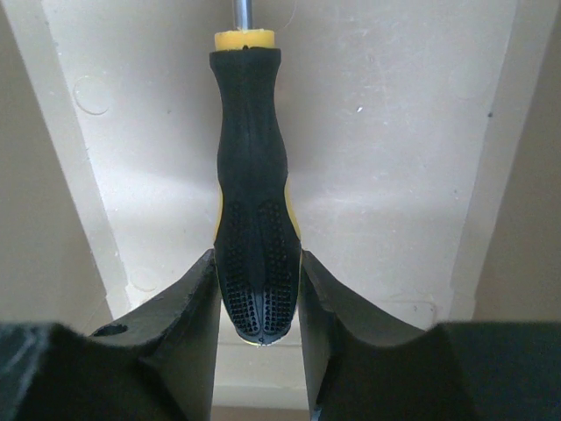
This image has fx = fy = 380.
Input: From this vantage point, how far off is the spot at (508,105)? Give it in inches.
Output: about 5.8 in
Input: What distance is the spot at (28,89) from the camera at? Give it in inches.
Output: about 5.6 in
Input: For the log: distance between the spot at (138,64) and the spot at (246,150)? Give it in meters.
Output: about 0.068 m
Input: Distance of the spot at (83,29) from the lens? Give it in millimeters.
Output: about 139 mm
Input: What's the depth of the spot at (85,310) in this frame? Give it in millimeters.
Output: about 181 mm
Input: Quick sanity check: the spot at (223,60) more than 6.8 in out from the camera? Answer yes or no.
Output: no
